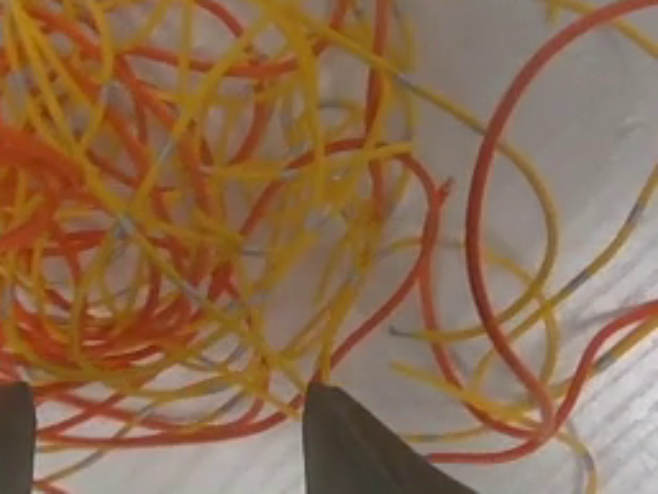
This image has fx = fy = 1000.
The range from the camera to the spot at 646,239 is 188 millimetres.
The range from the camera to the spot at 500,57 is 188 millimetres.
The range from the camera to the spot at 513,42 is 188 millimetres.
